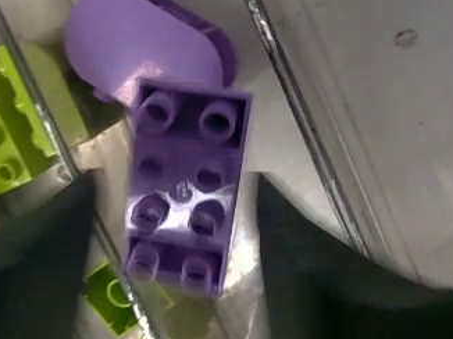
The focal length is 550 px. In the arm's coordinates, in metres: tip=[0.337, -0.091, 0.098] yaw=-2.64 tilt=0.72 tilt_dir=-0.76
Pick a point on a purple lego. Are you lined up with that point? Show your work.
Purple lego: at (189, 127)
Where the gripper would land, going straight down: (180, 177)
Error right in the picture ≈ 0.001 m
Error up in the picture ≈ 0.013 m
Picture right, in the arm's axes = (cos(yaw), sin(yaw)) = (cos(-2.64), sin(-2.64)) = (-0.877, -0.481)
Picture up, in the arm's axes = (-sin(yaw), cos(yaw)) = (0.481, -0.877)
Move = error right × picture right + error up × picture up = 0.001 × (-0.877, -0.481) + 0.013 × (0.481, -0.877) = (0.005, -0.012) m
Target = tip + move = (0.337, -0.091) + (0.005, -0.012) = (0.342, -0.103) m
Distance to move = √(0.005² + (-0.012)²) = 0.013 m
Lined up (within 0.02 m)? 0.013 < 0.02, so yes
